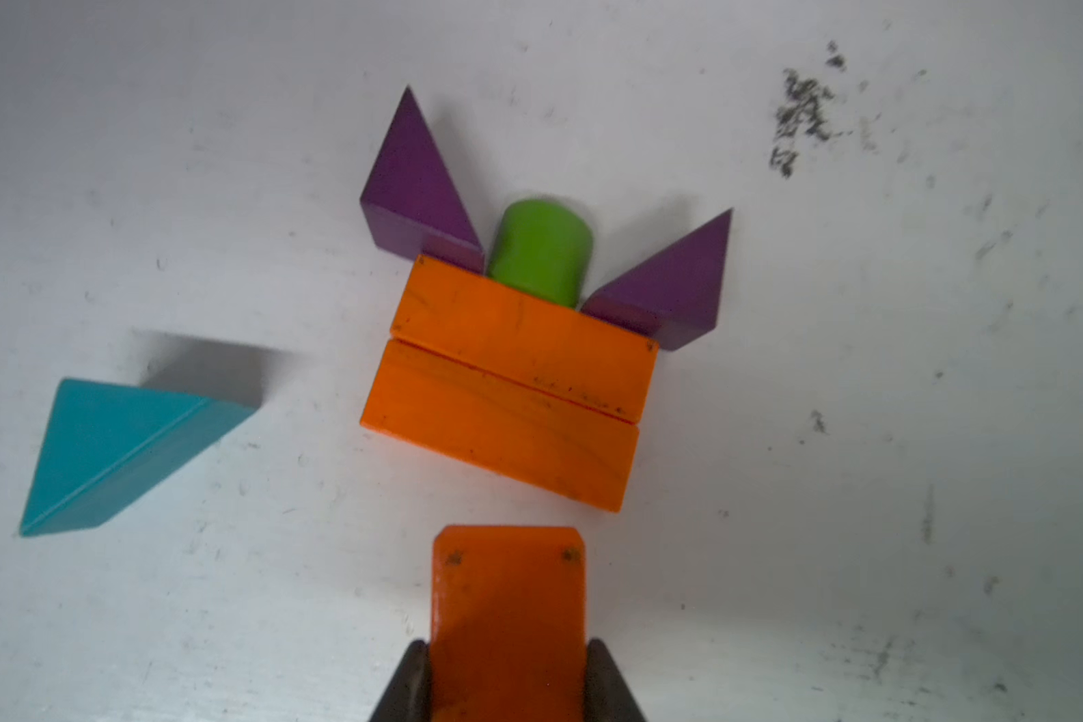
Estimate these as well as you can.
the green block seen at 538,246, width
In cm, please. Answer in JSON.

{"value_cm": 3.4}

Judging from the image, how far is the teal triangle seen at 117,451 from the orange bar seen at 507,602 (cm)? Answer in JSON.

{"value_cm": 11.5}

